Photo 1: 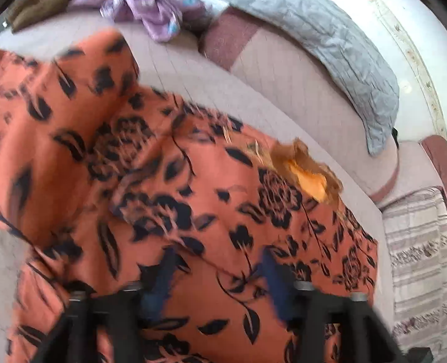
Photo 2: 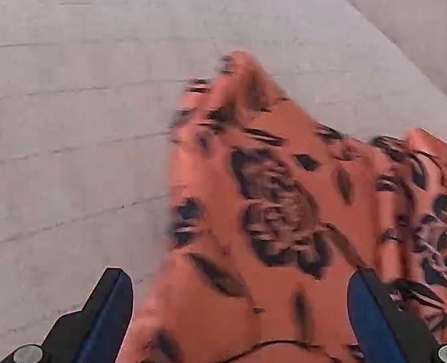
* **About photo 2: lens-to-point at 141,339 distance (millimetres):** 150
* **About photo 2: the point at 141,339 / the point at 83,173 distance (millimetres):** 81
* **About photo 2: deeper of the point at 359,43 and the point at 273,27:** point at 359,43
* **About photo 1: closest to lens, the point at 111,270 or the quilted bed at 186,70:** point at 111,270
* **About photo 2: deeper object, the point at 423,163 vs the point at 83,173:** point at 423,163
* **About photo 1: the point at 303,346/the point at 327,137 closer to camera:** point at 303,346
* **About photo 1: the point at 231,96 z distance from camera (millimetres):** 266
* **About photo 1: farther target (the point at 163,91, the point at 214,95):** point at 214,95
